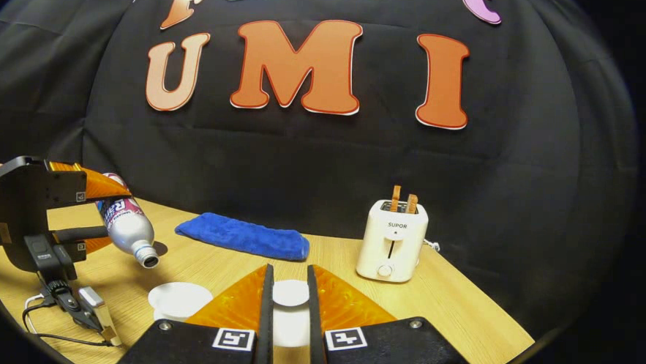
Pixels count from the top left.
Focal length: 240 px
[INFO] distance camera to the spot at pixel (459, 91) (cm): 47.9
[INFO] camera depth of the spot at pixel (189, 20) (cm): 59.4
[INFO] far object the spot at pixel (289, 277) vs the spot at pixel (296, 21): spot at pixel (296, 21)
